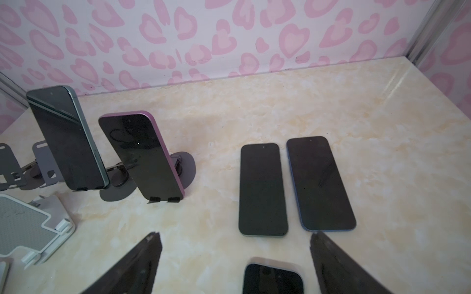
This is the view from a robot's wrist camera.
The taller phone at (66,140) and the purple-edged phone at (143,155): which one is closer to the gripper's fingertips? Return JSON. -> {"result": "purple-edged phone"}
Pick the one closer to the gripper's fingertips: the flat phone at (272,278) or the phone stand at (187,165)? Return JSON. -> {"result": "flat phone"}
